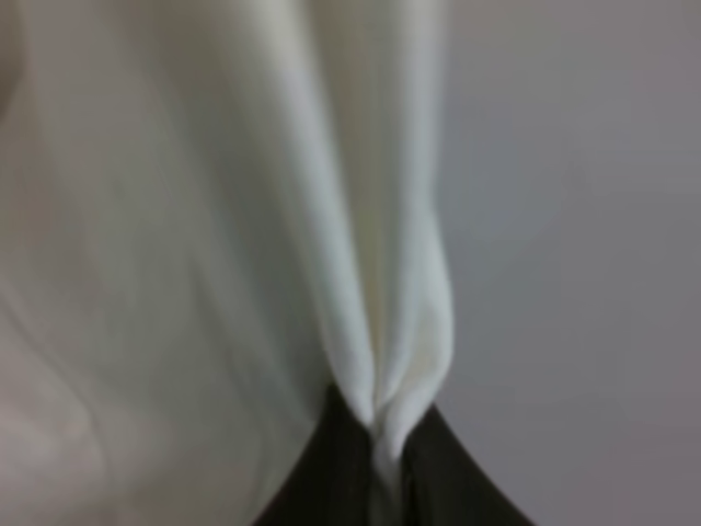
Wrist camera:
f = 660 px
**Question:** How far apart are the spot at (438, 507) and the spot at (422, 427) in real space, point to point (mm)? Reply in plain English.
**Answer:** The distance separating the spot at (438, 507) and the spot at (422, 427) is roughly 20 millimeters.

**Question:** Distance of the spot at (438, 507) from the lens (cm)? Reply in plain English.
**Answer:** The distance between the lens and the spot at (438, 507) is 8.0 centimeters.

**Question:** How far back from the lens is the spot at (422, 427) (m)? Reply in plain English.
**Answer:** The z-distance from the camera to the spot at (422, 427) is 0.099 meters.

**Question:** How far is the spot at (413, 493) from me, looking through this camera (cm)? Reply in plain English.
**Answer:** Relative to the camera, the spot at (413, 493) sits at a depth of 8.4 centimeters.

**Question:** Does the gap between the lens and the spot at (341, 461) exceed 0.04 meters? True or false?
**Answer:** True.

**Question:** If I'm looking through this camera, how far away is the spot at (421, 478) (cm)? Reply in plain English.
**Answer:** From the viewpoint of this photo, the spot at (421, 478) is 8.6 centimeters away.

